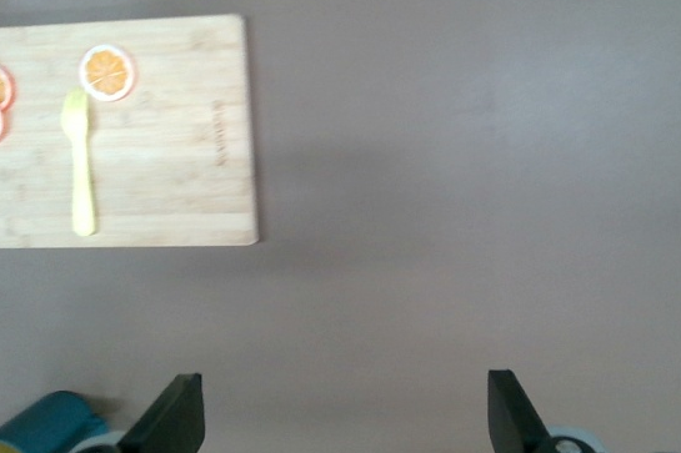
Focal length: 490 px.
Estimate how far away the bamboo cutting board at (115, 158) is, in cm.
52.5
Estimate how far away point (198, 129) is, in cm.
50.7
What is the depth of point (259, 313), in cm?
54.8
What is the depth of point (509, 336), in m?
0.527
